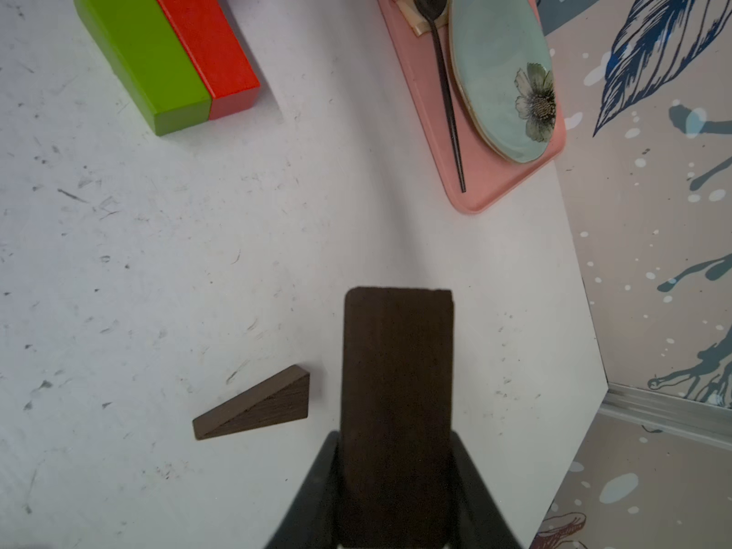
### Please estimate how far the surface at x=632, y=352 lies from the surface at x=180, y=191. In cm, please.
Approximately 65.5 cm

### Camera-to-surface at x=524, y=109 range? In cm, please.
Approximately 36.5 cm

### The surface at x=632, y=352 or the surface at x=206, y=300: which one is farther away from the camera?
The surface at x=632, y=352

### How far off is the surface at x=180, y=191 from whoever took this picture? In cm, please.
Approximately 19.2 cm

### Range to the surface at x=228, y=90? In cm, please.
Approximately 17.8 cm

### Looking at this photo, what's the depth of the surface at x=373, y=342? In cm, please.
Approximately 8.2 cm

